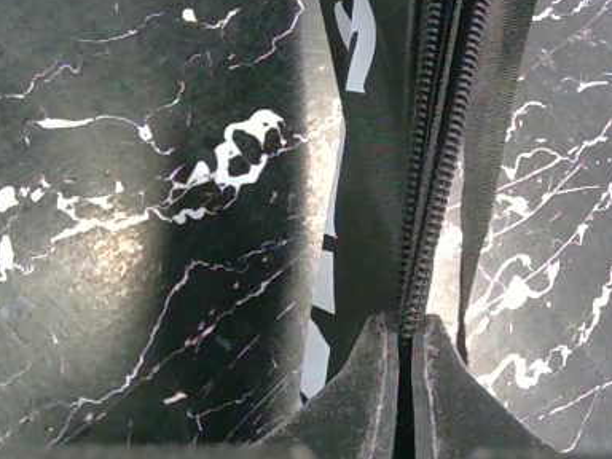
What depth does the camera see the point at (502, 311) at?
Approximately 350 millimeters.
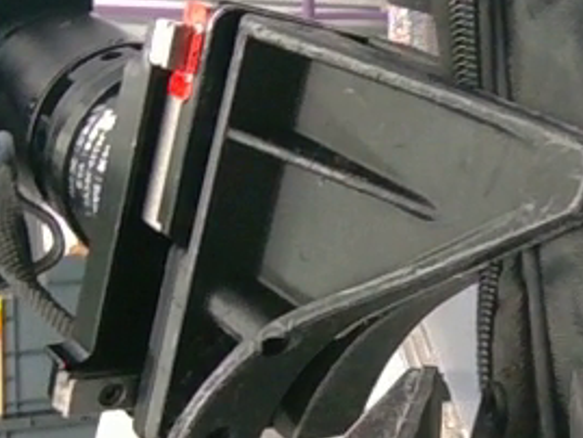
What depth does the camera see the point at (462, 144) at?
Approximately 170 millimeters.
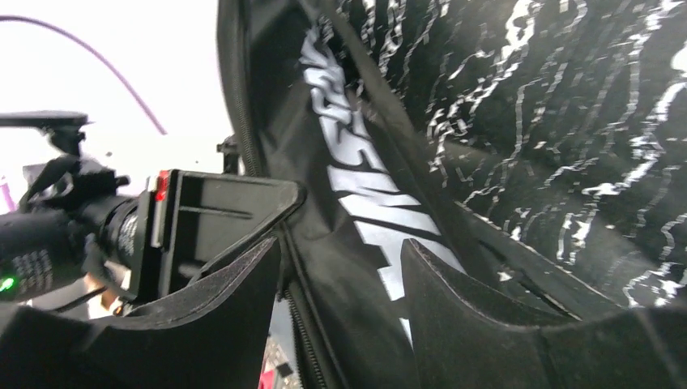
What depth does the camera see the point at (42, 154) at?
Approximately 380 millimeters.
